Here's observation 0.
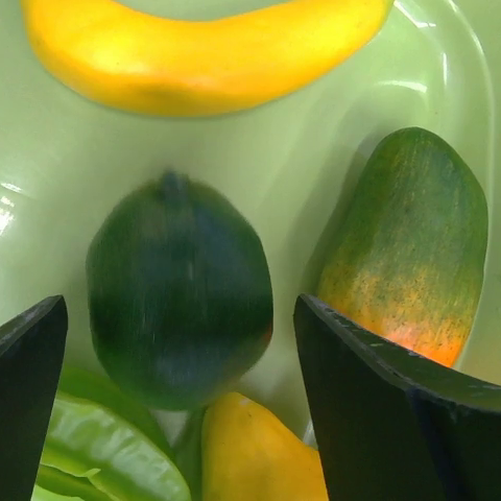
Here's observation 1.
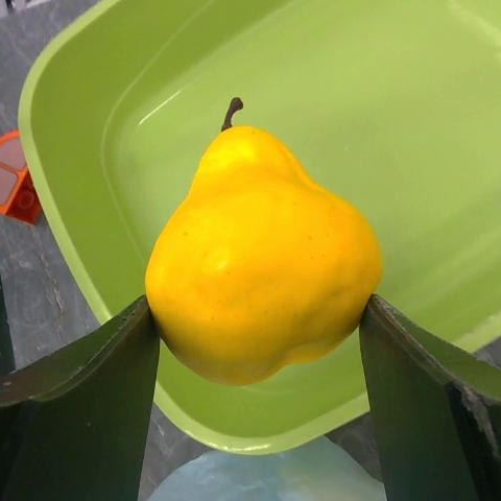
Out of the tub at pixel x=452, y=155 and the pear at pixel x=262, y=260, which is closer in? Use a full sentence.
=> The tub at pixel x=452, y=155 and the pear at pixel x=262, y=260 differ in depth, and the closer of them is the pear.
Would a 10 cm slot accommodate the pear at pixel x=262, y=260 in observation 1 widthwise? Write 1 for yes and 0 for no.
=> 1
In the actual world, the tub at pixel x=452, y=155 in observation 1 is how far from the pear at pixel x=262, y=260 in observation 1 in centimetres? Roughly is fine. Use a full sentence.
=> The vector from the tub at pixel x=452, y=155 in observation 1 to the pear at pixel x=262, y=260 in observation 1 has a length of 23 cm.
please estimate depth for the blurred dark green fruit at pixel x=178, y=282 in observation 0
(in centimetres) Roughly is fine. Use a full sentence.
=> The blurred dark green fruit at pixel x=178, y=282 in observation 0 is at a depth of 12 cm.
